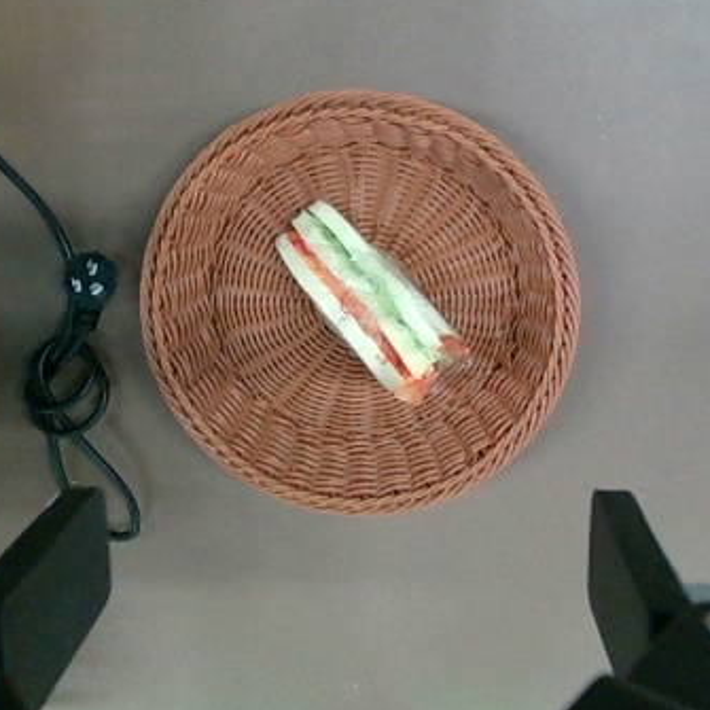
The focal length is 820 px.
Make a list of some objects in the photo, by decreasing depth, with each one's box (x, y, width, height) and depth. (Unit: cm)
- round wicker basket: [142, 91, 437, 424]; 60.1 cm
- sandwich: [276, 201, 192, 206]; 48.8 cm

